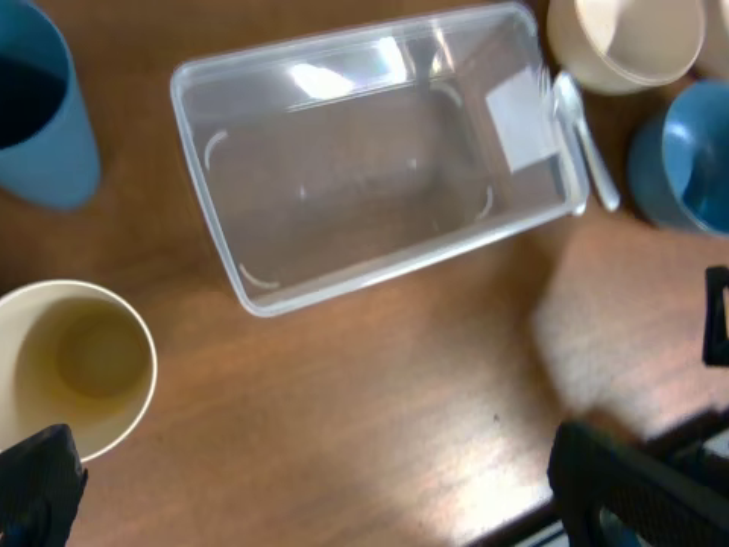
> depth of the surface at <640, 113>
60.7 centimeters.
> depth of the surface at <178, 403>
39.6 centimeters.
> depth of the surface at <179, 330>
40.2 centimeters.
